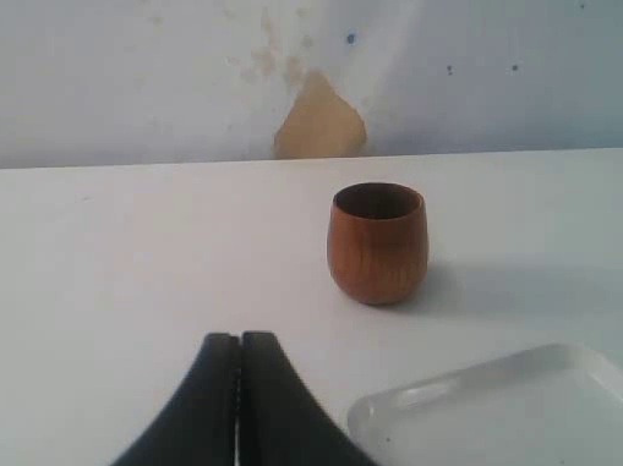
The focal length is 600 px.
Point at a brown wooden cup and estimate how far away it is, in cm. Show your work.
Pixel: (376, 241)
Edge pixels: (377, 182), (377, 303)
Size in pixels = 303 − 182 = 121 px
Physical size ≈ 9.0 cm
Distance = focal length × physical size ÷ size in pixels = 600 × 9.0 ÷ 121 = 44.6 cm
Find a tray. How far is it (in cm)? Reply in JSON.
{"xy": [507, 440], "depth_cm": 33.9}
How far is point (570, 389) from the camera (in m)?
0.37
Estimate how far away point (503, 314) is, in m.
0.43
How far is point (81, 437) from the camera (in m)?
0.37
